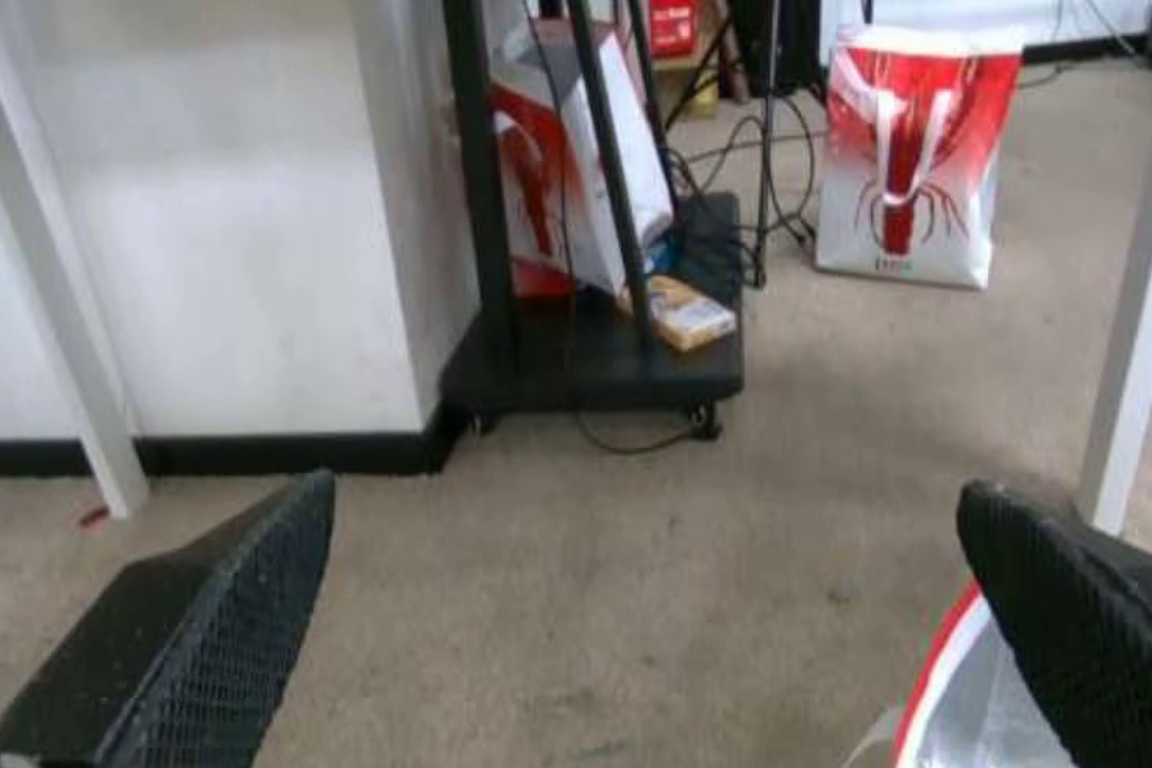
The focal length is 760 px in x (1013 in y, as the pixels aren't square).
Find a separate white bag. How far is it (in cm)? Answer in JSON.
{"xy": [921, 158], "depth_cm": 120.8}
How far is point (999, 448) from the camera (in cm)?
92.7
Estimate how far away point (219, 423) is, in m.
1.052
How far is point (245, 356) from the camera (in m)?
1.001
